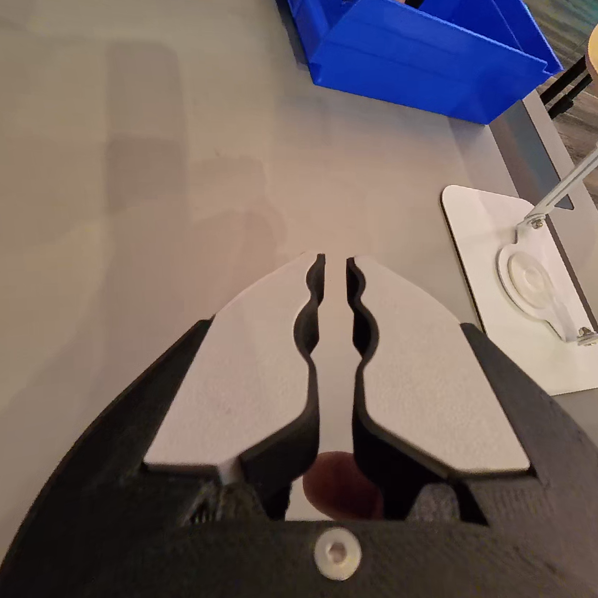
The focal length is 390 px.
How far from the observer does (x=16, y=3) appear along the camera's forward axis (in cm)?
28.2

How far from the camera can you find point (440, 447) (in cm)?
6.6

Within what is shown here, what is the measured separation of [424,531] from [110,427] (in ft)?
0.18

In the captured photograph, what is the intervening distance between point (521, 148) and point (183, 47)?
44.7 cm

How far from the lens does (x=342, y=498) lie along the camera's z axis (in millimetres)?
155

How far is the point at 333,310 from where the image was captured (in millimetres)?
286

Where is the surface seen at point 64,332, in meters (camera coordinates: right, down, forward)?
(-0.120, 0.017, 0.217)

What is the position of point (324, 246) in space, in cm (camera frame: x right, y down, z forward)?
(2.2, -4.2, 30.5)

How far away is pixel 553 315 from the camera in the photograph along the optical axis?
0.37m

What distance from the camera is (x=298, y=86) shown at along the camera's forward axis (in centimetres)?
36.8

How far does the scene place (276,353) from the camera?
3.45 inches

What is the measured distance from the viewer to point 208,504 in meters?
0.06

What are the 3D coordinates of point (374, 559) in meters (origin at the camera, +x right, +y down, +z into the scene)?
(0.010, 0.033, 0.051)

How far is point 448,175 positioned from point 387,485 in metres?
0.41

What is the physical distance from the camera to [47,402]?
20.3cm
